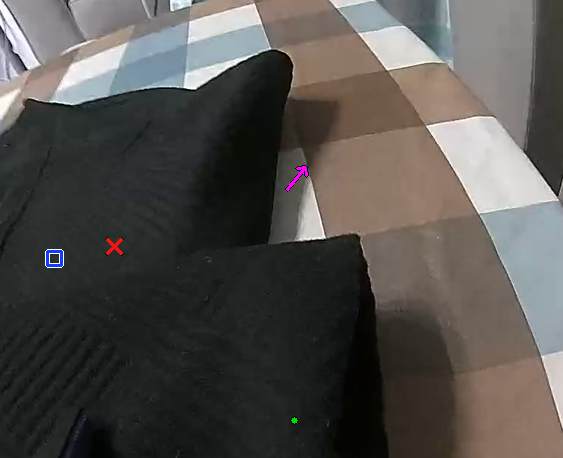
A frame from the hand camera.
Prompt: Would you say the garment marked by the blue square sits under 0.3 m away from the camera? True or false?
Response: True.

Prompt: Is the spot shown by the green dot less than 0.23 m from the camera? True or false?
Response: True.

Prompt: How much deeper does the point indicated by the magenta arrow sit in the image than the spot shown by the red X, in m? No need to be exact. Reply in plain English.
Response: The additional distance from the camera to the point indicated by the magenta arrow, beyond the spot shown by the red X, is 0.03 m.

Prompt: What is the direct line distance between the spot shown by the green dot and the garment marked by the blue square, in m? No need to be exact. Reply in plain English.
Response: The spot shown by the green dot and the garment marked by the blue square are 0.15 m apart.

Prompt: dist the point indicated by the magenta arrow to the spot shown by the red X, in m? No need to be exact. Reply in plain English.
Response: Going straight from the point indicated by the magenta arrow to the spot shown by the red X covers 0.09 m.

